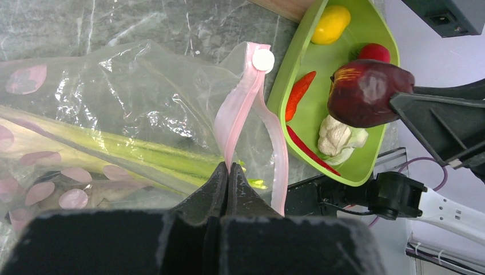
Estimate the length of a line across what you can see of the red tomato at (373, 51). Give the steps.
True size ≈ 6.1 cm
Opposite edges: (360, 50), (389, 54)
Apparent size = √((389 − 360)² + (54 − 50)²) = 29 px
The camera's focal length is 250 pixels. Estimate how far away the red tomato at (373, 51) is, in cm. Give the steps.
Distance = focal length × true size ÷ apparent size = 250 × 6.1 ÷ 29 = 52.6 cm
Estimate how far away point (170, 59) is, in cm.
36.5
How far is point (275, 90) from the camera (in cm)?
42.3
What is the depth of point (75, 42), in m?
0.307
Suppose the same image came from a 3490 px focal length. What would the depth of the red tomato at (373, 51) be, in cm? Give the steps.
Distance = focal length × true size ÷ apparent size = 3490 × 6.1 ÷ 29 = 734.1 cm
